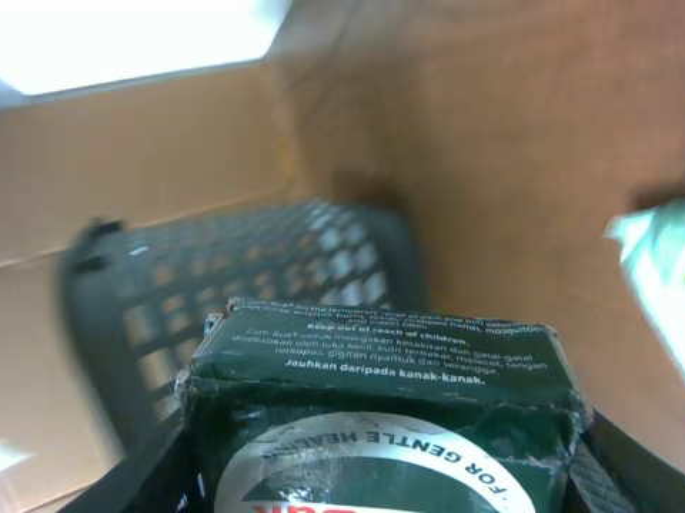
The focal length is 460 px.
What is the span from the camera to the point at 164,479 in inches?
2.47

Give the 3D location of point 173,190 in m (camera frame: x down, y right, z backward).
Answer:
(-0.105, -0.265, -0.737)

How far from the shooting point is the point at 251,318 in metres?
0.078

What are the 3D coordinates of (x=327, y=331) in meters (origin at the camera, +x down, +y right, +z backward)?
(0.012, -0.002, -0.074)

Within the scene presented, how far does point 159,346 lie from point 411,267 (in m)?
0.217

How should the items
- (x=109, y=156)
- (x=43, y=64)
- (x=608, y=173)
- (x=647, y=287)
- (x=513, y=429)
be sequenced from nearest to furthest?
(x=513, y=429)
(x=647, y=287)
(x=608, y=173)
(x=43, y=64)
(x=109, y=156)

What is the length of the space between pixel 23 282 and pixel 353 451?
79.2 centimetres

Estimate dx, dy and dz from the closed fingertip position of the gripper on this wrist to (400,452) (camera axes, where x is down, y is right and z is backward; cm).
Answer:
(-0.8, 0.5, 3.2)

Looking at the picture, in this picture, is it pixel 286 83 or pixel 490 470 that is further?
pixel 286 83

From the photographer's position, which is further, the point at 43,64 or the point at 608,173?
the point at 43,64

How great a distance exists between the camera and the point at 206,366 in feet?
0.218

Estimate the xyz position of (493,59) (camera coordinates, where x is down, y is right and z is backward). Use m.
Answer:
(-0.110, 0.084, -0.252)

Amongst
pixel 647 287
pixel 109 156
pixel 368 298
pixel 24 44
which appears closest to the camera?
pixel 647 287

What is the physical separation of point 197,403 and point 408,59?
1.060 feet

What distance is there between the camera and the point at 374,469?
0.065 m

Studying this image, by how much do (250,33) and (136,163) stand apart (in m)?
0.263

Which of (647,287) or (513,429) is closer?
(513,429)

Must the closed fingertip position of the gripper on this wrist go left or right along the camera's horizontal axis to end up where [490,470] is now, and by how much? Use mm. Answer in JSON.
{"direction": "right", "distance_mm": 17}

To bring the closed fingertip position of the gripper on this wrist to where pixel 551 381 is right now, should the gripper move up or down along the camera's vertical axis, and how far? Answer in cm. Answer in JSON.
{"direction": "up", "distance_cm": 1.7}

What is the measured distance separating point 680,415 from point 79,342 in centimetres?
34.3

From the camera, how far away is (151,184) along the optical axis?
2.384ft

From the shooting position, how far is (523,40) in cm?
22.7

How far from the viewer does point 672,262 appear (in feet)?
0.548

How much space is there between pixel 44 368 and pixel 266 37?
601mm

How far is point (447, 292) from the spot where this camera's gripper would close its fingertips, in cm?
31.1

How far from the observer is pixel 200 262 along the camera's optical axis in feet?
1.176

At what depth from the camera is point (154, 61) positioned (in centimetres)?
65.1
